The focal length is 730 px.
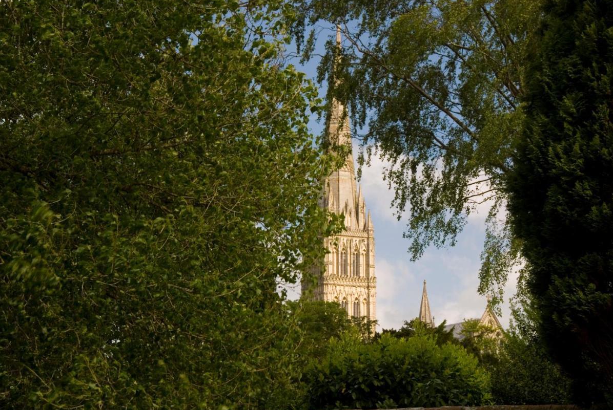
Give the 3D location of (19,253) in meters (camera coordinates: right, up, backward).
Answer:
(-2.62, -0.44, -6.72)

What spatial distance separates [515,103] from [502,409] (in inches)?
481

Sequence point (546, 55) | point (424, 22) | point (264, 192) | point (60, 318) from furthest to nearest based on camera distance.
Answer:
point (424, 22) → point (546, 55) → point (264, 192) → point (60, 318)

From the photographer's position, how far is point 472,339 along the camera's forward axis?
194 feet

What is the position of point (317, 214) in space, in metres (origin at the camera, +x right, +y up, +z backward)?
(0.17, -0.14, -11.40)

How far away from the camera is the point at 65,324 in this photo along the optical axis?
891 cm

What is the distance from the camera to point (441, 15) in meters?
21.9

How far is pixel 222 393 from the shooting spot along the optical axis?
9571mm

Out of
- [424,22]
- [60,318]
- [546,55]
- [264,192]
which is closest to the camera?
[60,318]

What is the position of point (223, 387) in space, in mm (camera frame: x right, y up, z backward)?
(-1094, -2418, -9681)

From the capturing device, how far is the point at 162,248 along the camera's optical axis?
882cm

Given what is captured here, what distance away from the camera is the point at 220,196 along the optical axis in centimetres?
991

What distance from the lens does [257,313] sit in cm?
1038

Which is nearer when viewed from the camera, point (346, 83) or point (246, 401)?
point (246, 401)

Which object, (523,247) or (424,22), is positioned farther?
(424,22)

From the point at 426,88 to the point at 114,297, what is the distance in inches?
635

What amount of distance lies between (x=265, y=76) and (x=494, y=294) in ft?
45.2

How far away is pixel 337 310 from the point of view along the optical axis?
61.6m

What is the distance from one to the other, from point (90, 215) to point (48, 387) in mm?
2041

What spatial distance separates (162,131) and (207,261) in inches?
78.9

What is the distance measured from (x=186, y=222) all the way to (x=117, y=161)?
174 cm

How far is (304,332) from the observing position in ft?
38.3

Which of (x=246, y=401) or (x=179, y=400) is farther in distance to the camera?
(x=246, y=401)
